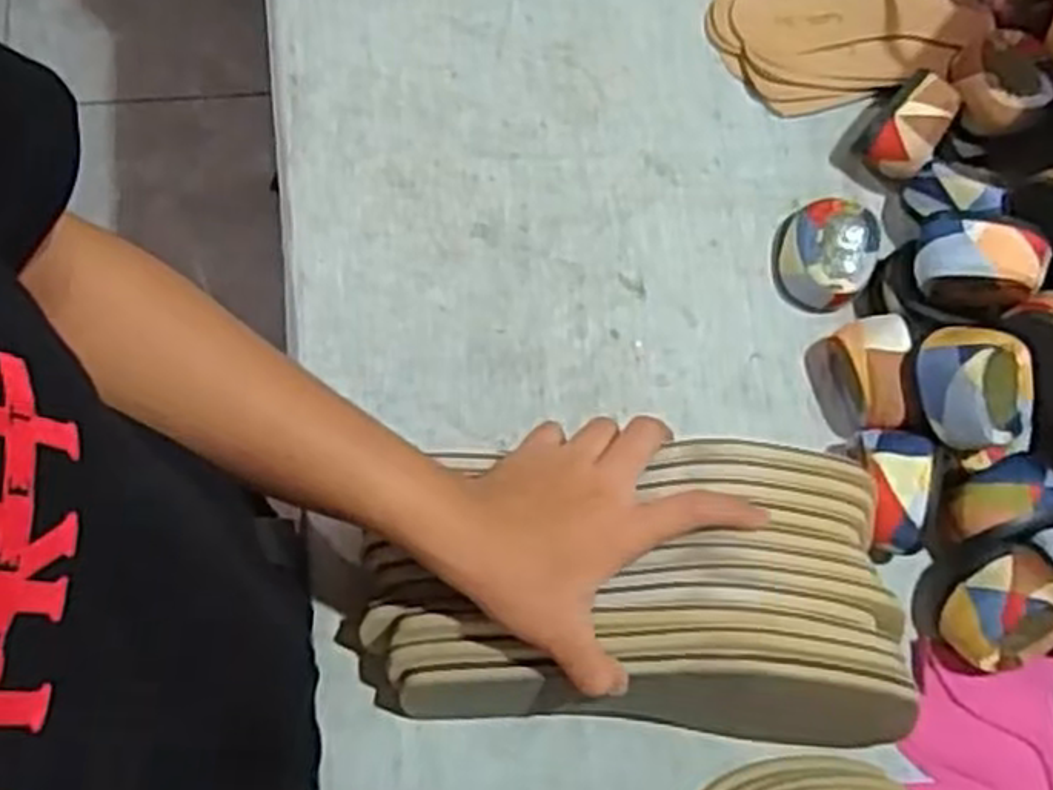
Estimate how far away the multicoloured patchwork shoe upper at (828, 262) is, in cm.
60.8
